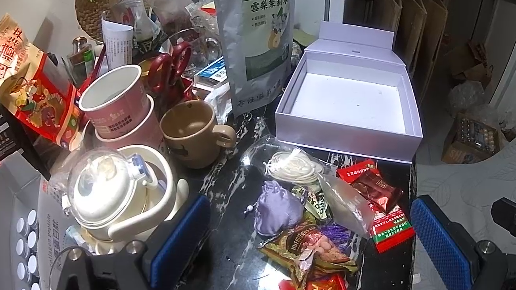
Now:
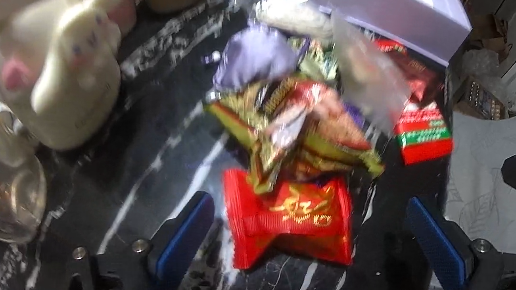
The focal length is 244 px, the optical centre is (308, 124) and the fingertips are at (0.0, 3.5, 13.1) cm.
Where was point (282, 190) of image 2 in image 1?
[309, 286]
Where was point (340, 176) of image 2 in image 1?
[338, 273]
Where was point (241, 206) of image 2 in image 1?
out of view
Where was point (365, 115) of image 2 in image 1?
[349, 230]
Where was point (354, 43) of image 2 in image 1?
[335, 193]
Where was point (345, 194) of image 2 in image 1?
[342, 280]
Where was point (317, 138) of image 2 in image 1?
[321, 261]
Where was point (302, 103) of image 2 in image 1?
[310, 245]
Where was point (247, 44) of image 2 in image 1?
[271, 207]
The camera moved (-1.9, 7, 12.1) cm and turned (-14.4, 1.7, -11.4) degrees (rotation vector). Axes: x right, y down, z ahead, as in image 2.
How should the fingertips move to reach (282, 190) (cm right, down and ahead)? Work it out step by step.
In image 1: (309, 286)
Lens distortion: too large to triangulate
Estimated depth ≈ 11.5 cm
Right of the camera = (x - centre x) * depth / focal length = (282 - 308) * 11.5 / 244 = -1.2 cm
Down from the camera = (y - centre y) * depth / focal length = (190 - 124) * 11.5 / 244 = 3.1 cm
Offset = (right, down, depth) - fingertips = (-1.2, 3.1, 11.5) - (0.0, 3.5, 13.1) = (-1.2, -0.4, -1.6) cm
If I closed now, would that point be between the fingertips? yes
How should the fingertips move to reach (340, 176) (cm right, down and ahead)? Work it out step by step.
In image 1: (338, 273)
Lens distortion: noticeable, but triangulation still works here
With the camera's turn undone = (338, 273) rotated by (14.4, -1.7, 11.4) degrees = (307, 201)
Shift in x = 307 - 340 = -33 px
Pixels from centre = 307 - 308 = -1 px
Depth = (focal length * move right - pixels from centre * move ahead) / shift = (244 * (-1.9) - (-1) * 12.1) / (-33) = (-463.6 - (-12.1)) / (-33) = -451.5 / (-33) = 13.7 cm
Right of the camera = (x - centre x) * depth / focal length = (340 - 308) * 13.7 / 244 = 1.8 cm
Down from the camera = (y - centre y) * depth / focal length = (176 - 124) * 13.7 / 244 = 2.9 cm
Offset = (right, down, depth) - fingertips = (1.8, 2.9, 13.7) - (0.0, 3.5, 13.1) = (1.8, -0.6, 0.6) cm
If I closed now, would that point be between the fingertips? maybe
